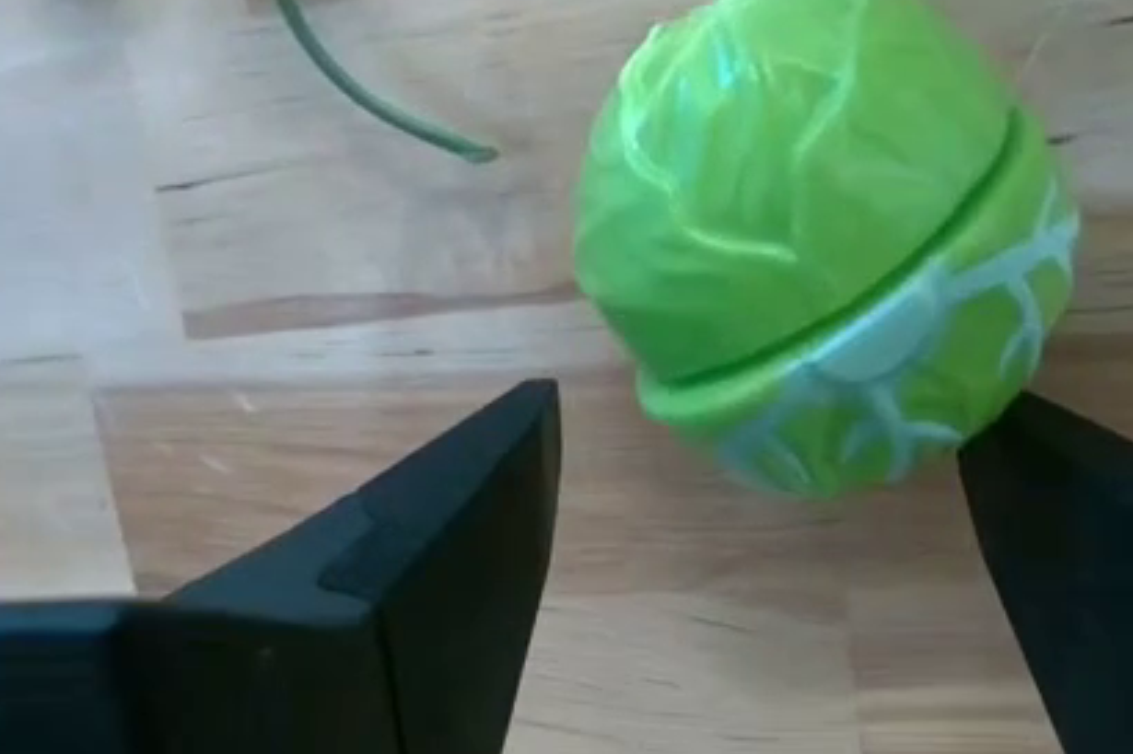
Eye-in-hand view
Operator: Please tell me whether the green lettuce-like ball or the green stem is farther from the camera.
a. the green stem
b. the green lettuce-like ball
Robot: a. the green stem
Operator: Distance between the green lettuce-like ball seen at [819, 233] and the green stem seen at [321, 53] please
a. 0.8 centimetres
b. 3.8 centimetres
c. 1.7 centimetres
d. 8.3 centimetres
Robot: d. 8.3 centimetres
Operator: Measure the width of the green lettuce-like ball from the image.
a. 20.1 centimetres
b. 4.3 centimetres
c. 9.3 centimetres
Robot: b. 4.3 centimetres
